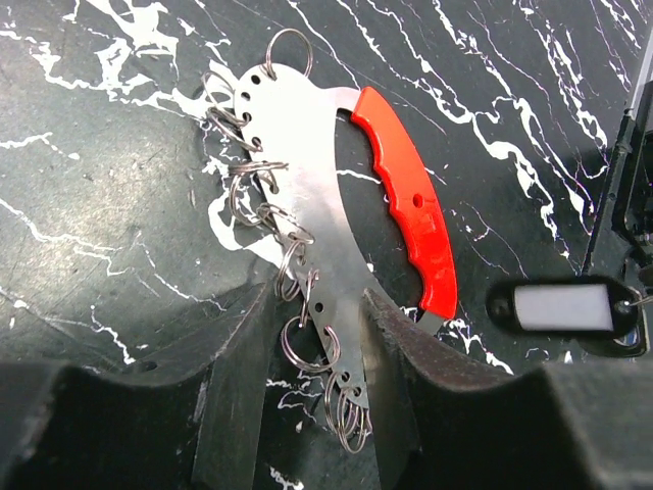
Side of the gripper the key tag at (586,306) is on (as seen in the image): right
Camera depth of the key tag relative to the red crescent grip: closer.
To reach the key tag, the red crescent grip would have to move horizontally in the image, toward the right.
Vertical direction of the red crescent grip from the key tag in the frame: up
